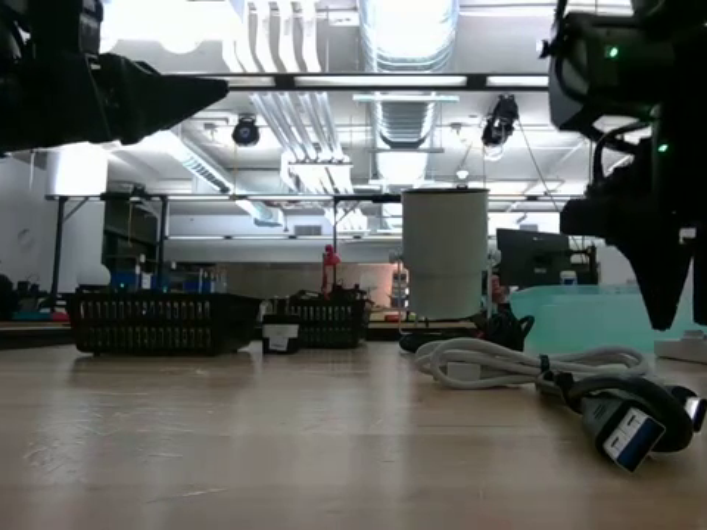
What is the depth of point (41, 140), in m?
0.37
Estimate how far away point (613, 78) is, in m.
0.30
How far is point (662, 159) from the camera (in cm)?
33.7
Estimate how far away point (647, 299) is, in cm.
35.6
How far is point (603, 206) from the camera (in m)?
0.30
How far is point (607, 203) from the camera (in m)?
0.30
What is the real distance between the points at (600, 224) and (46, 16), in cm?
41.4
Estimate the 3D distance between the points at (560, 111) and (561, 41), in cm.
4.7
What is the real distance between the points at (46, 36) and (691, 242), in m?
0.51
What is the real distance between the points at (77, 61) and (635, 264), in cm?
40.1
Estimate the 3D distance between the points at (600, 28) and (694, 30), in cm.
8.2
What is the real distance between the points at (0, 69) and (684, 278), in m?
0.54
